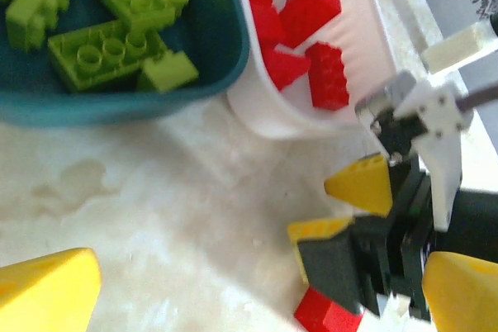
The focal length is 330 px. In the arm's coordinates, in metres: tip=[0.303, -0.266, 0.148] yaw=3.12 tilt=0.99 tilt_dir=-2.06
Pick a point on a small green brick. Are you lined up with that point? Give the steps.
Small green brick: pixel (169, 72)
Where the gripper would land if it went straight down: (137, 273)
Gap right in the image ≈ -0.008 m (measured parallel to the ground, though from here the point appears right of the landing spot)
Gap up in the image ≈ 0.119 m
Image right, in the arm's axes = (cos(yaw), sin(yaw)) = (cos(3.12), sin(3.12)) = (-1.000, 0.022)
Image up, in the arm's axes = (-sin(yaw), cos(yaw)) = (-0.022, -1.000)
Move = gap right * image right + gap up * image up = -0.008 * (-1.000, 0.022) + 0.119 * (-0.022, -1.000) = (0.005, -0.119) m
Goal = tip + move = (0.303, -0.266) + (0.005, -0.119) = (0.308, -0.385) m
Distance to move = sqrt(0.005^2 + (-0.119)^2) = 0.119 m
Lined up (within 0.02 m)? 0.119 >= 0.02, so no
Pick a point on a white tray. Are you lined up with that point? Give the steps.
White tray: pixel (274, 113)
Where the gripper would land if it went straight down: (137, 273)
Gap right in the image ≈ 0.061 m
Gap up in the image ≈ 0.101 m
Image right, in the arm's axes = (cos(yaw), sin(yaw)) = (cos(3.12), sin(3.12)) = (-1.000, 0.022)
Image up, in the arm's axes = (-sin(yaw), cos(yaw)) = (-0.022, -1.000)
Move = gap right * image right + gap up * image up = 0.061 * (-1.000, 0.022) + 0.101 * (-0.022, -1.000) = (-0.063, -0.100) m
Goal = tip + move = (0.303, -0.266) + (-0.063, -0.100) = (0.240, -0.366) m
Distance to move = sqrt((-0.063)^2 + (-0.100)^2) = 0.118 m
Lined up (within 0.02 m)? 0.118 >= 0.02, so no
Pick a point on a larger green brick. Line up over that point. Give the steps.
Larger green brick: pixel (96, 59)
Where the gripper would land if it went straight down: (137, 273)
Gap right in the image ≈ -0.050 m
Gap up in the image ≈ 0.119 m
Image right, in the arm's axes = (cos(yaw), sin(yaw)) = (cos(3.12), sin(3.12)) = (-1.000, 0.022)
Image up, in the arm's axes = (-sin(yaw), cos(yaw)) = (-0.022, -1.000)
Move = gap right * image right + gap up * image up = -0.050 * (-1.000, 0.022) + 0.119 * (-0.022, -1.000) = (0.047, -0.120) m
Goal = tip + move = (0.303, -0.266) + (0.047, -0.120) = (0.350, -0.386) m
Distance to move = sqrt(0.047^2 + (-0.120)^2) = 0.129 m
Lined up already (within 0.02 m)? 0.129 >= 0.02, so no
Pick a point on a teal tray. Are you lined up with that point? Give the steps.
Teal tray: pixel (210, 30)
Where the gripper would land if it went straight down: (137, 273)
Gap right in the image ≈ 0.016 m
Gap up in the image ≈ 0.163 m
Image right, in the arm's axes = (cos(yaw), sin(yaw)) = (cos(3.12), sin(3.12)) = (-1.000, 0.022)
Image up, in the arm's axes = (-sin(yaw), cos(yaw)) = (-0.022, -1.000)
Move = gap right * image right + gap up * image up = 0.016 * (-1.000, 0.022) + 0.163 * (-0.022, -1.000) = (-0.020, -0.163) m
Goal = tip + move = (0.303, -0.266) + (-0.020, -0.163) = (0.283, -0.429) m
Distance to move = sqrt((-0.020)^2 + (-0.163)^2) = 0.164 m
Lined up (within 0.02 m)? 0.164 >= 0.02, so no
